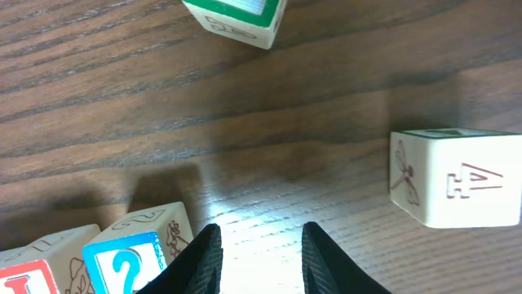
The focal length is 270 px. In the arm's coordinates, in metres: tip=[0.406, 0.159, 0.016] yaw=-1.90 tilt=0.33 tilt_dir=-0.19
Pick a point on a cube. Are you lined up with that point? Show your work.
Cube: at (455, 184)
Spot straight below the gripper: (261, 215)
Error right in the picture ≈ 0.065 m
Error up in the picture ≈ 0.023 m
Picture right, in the arm's axes = (cos(yaw), sin(yaw)) = (cos(-1.90), sin(-1.90)) = (-0.323, -0.946)
Picture up, in the arm's axes = (-sin(yaw), cos(yaw)) = (0.946, -0.323)
Move = error right * picture right + error up * picture up = 0.065 * (-0.323, -0.946) + 0.023 * (0.946, -0.323) = (0.001, -0.069) m
Target = tip + move = (0.406, 0.159) + (0.001, -0.069) = (0.407, 0.090) m
Distance to move = sqrt(0.001^2 + (-0.069)^2) = 0.069 m
Lined up (within 0.02 m)? 0.069 >= 0.02, so no
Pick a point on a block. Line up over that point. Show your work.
Block: at (129, 253)
Spot straight below the gripper: (261, 215)
Error right in the picture ≈ -0.046 m
Error up in the picture ≈ -0.003 m
Picture right, in the arm's axes = (cos(yaw), sin(yaw)) = (cos(-1.90), sin(-1.90)) = (-0.323, -0.946)
Picture up, in the arm's axes = (-sin(yaw), cos(yaw)) = (0.946, -0.323)
Move = error right * picture right + error up * picture up = -0.046 * (-0.323, -0.946) + (-0.003) * (0.946, -0.323) = (0.012, 0.044) m
Target = tip + move = (0.406, 0.159) + (0.012, 0.044) = (0.418, 0.203) m
Distance to move = sqrt(0.012^2 + 0.044^2) = 0.046 m
Lined up already (within 0.02 m)? 0.046 >= 0.02, so no
